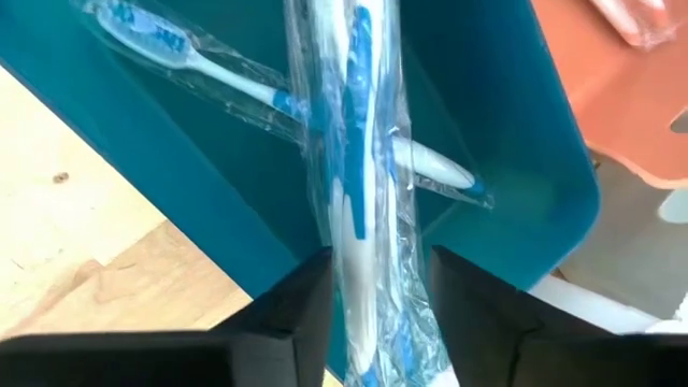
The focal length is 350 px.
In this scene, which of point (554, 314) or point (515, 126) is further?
point (515, 126)

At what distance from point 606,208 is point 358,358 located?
18.4cm

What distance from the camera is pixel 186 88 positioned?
5.40 inches

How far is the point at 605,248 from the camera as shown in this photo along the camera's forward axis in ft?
0.625

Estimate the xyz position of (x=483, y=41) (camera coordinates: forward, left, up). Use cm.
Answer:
(13.2, -5.2, 6.0)

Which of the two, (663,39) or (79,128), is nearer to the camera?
(79,128)

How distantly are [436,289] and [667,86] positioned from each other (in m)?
0.185

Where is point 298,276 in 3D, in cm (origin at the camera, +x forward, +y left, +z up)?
(8.3, 1.1, -1.9)

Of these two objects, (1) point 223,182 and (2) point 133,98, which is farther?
(1) point 223,182

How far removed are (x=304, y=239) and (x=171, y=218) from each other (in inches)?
3.51

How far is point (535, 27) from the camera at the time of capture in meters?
0.112

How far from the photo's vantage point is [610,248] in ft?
0.618

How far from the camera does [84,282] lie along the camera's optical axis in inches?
5.77

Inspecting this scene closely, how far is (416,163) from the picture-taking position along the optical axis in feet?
0.553

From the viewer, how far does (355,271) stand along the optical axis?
0.100 metres

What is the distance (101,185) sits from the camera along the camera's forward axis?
14.1cm

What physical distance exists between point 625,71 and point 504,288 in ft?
0.661

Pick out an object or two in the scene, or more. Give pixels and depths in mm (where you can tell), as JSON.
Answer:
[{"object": "clear wrapper", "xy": [360, 161]}, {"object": "teal tray", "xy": [161, 161], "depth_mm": 110}, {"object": "wrapped toothbrush", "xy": [366, 312], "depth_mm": 102}]
